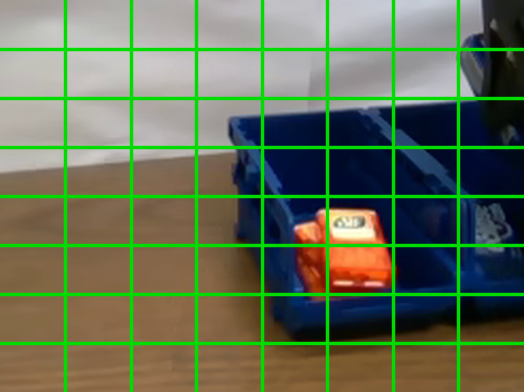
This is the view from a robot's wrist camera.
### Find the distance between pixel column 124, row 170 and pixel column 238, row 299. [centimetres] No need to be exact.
22 centimetres.

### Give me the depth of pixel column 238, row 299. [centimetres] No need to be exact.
43 centimetres.

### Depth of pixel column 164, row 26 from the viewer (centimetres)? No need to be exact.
57 centimetres.

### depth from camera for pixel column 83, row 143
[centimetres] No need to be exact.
60 centimetres.

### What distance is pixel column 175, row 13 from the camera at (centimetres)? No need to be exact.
57 centimetres.

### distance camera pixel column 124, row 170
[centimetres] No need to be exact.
60 centimetres.

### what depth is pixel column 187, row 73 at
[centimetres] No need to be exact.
59 centimetres.

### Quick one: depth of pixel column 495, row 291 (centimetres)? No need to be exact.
40 centimetres.

